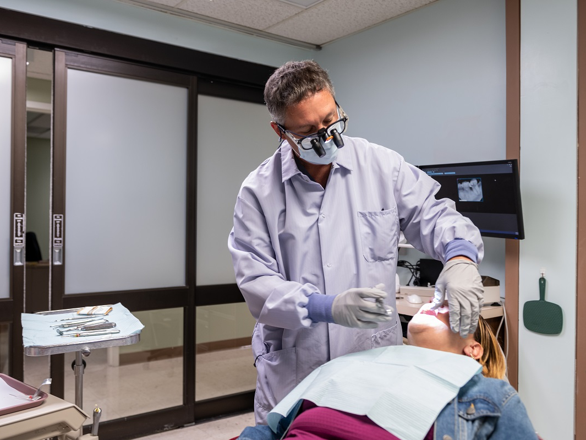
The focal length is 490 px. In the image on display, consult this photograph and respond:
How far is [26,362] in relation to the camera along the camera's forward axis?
272cm

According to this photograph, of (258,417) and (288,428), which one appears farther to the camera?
(258,417)

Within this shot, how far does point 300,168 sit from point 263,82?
206 cm

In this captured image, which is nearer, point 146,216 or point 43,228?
point 146,216

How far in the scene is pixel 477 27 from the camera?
2781mm

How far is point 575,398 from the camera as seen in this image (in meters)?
2.33

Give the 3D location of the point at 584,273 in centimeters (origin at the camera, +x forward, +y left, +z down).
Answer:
(228, -133, 24)

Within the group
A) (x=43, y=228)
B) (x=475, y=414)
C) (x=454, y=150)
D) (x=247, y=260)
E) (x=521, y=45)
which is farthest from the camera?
(x=43, y=228)

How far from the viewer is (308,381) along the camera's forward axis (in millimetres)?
1287

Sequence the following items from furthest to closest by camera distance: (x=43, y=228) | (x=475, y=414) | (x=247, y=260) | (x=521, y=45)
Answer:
(x=43, y=228) → (x=521, y=45) → (x=247, y=260) → (x=475, y=414)

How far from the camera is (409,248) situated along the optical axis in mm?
3102

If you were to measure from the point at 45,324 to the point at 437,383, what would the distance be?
141 cm

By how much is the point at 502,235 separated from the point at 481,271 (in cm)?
38

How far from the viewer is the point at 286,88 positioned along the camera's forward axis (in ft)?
4.68

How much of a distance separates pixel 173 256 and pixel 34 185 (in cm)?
334

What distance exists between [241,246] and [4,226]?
1.75 m

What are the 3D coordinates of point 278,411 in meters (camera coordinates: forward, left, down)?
(1.21, 0.04, 0.47)

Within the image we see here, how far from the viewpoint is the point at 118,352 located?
10.9ft

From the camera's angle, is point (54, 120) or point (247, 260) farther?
point (54, 120)

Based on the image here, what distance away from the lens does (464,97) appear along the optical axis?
2.86 metres

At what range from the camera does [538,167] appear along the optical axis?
242cm

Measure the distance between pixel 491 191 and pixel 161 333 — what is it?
7.03 ft

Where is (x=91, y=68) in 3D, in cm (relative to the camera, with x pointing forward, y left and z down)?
(282, 116, -87)
